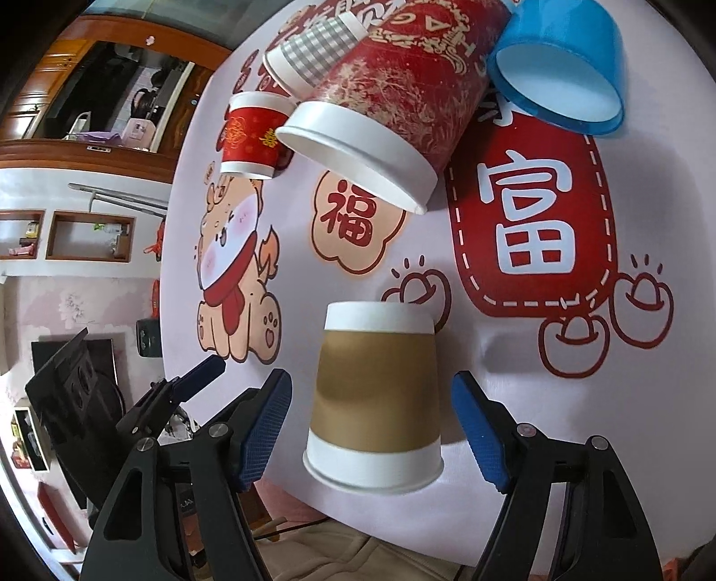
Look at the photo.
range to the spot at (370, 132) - 87 mm
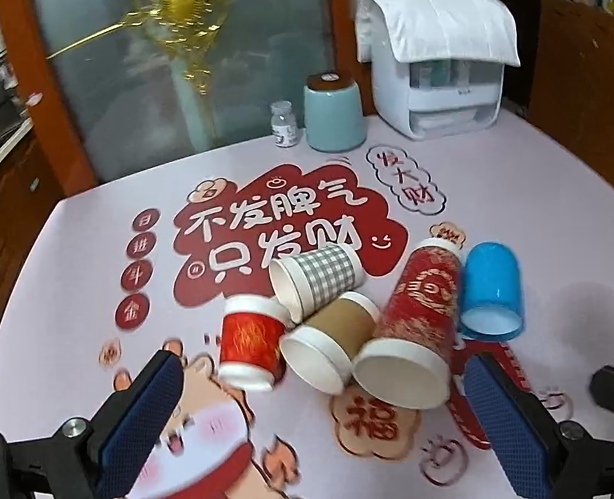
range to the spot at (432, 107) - 592 mm
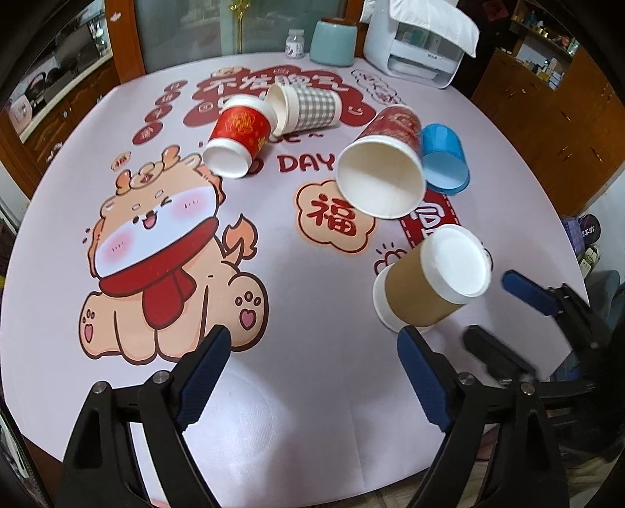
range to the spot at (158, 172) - 243 mm
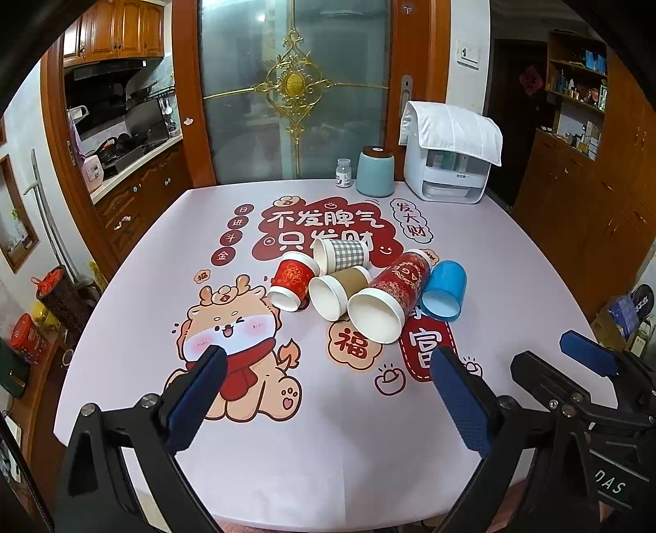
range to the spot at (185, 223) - 619 mm
